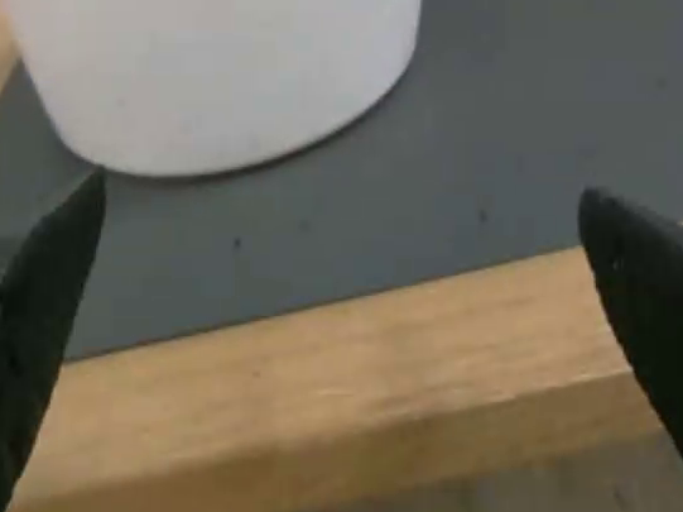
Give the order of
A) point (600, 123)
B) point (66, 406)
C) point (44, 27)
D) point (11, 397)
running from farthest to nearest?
point (600, 123) > point (44, 27) > point (66, 406) > point (11, 397)

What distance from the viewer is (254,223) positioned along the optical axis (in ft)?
0.732

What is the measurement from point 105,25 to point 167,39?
21mm

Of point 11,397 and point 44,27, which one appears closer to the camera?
point 11,397

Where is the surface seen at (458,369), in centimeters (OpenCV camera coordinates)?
(3.2, 2.3, 17.5)

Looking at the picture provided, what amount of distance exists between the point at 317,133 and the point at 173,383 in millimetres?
101

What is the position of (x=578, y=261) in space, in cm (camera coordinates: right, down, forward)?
(7.4, 0.1, 19.8)

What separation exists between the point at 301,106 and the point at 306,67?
13mm

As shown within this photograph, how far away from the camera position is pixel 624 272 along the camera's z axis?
111 millimetres

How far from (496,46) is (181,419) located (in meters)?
0.206

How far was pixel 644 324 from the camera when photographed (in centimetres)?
10.6

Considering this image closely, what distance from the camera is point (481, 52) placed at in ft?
0.968

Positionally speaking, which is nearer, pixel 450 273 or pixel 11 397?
pixel 11 397

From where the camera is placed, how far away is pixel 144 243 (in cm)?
22.1

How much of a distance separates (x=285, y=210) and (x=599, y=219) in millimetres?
129

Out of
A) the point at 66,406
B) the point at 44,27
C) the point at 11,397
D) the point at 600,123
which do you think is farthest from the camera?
the point at 600,123

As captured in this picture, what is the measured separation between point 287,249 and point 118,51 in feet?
0.258

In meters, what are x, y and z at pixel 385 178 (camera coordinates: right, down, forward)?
(0.016, -0.022, 0.234)

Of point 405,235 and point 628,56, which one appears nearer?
point 405,235

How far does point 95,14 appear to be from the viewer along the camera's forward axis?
0.197 meters

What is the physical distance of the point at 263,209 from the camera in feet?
0.749

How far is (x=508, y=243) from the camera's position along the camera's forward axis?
206 millimetres

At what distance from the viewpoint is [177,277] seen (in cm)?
20.8
